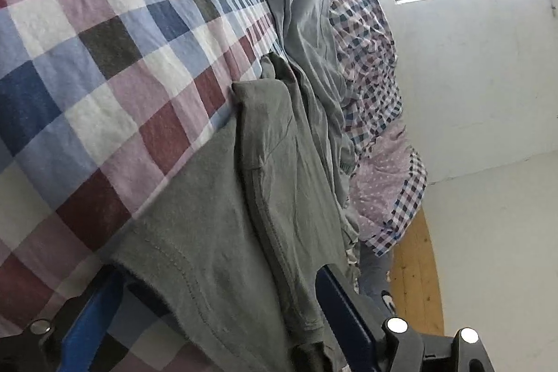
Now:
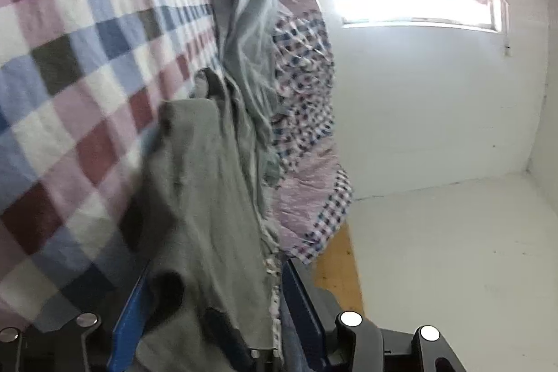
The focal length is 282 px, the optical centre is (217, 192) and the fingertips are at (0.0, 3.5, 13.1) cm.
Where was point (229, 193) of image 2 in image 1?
[309, 180]
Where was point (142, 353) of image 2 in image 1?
[217, 354]
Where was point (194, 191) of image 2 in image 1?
[275, 177]
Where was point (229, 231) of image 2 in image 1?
[312, 220]
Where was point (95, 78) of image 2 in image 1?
[154, 58]
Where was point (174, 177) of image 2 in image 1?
[254, 161]
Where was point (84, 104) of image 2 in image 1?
[145, 86]
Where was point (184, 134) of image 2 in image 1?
[259, 116]
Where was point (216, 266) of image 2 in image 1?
[301, 257]
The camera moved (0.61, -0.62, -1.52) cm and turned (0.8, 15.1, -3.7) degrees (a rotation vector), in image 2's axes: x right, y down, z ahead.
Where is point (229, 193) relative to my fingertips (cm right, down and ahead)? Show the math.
Same point in image 1: (309, 180)
Lens distortion: small
With the camera's turn undone = (309, 180) rotated by (-0.8, -15.1, 3.7) degrees = (232, 188)
Parallax in y = 188 - 193 = -5 px, too small to triangulate
Depth by eye ≈ 30.4 cm
Right of the camera = (x - centre x) × depth / focal length = (229 - 217) × 30.4 / 282 = 1.3 cm
Down from the camera = (y - centre y) × depth / focal length = (193 - 192) × 30.4 / 282 = 0.1 cm
From the fingertips = (right, down, depth) - fingertips = (1.3, 0.1, 30.4) - (0.0, 3.5, 13.1) = (1.3, -3.4, 17.3) cm
Would the fingertips close on that exact spot? no
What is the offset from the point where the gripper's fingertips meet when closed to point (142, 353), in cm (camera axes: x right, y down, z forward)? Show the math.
Same point in image 1: (217, 354)
Lens distortion: too large to triangulate
Depth by eye ≈ 15.0 cm
Right of the camera ≈ -4.7 cm
Down from the camera ≈ 9.9 cm
From the fingertips = (right, down, depth) - fingertips = (-4.7, 9.9, 15.0) - (0.0, 3.5, 13.1) = (-4.7, 6.4, 1.9) cm
Would the fingertips close on that exact spot? no
